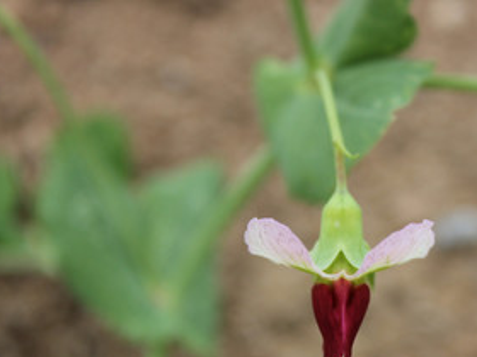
Estimate the depth separation of point (x=96, y=60) relative to the dark maroon keel petal at (x=339, y=317).
4.9 in
Estimate the true distance between the gray stone at (x=465, y=230) and the dark maroon keel petal at (x=339, y=317).
4.0 in
How far back is the heart-shaped leaf at (x=137, y=243) relative to the pea flower at (x=339, y=266), as seen by the camera?
3.2 in
How much more distant than point (x=375, y=97) is the gray stone at (x=465, y=230)?
2.7 in
How much distance separates the camera from point (x=178, y=116)?
12.3 in
Depth estimate for point (x=220, y=2), please.
12.8 in
Can you estimate how far the pea flower at (x=339, y=266) is from the heart-shaped leaf at (x=137, y=243)?
3.6 in
